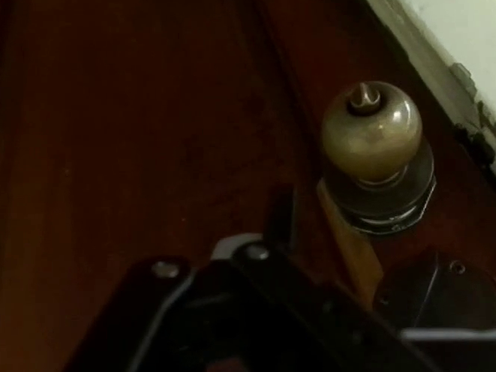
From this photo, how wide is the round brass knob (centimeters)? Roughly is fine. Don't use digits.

five centimetres

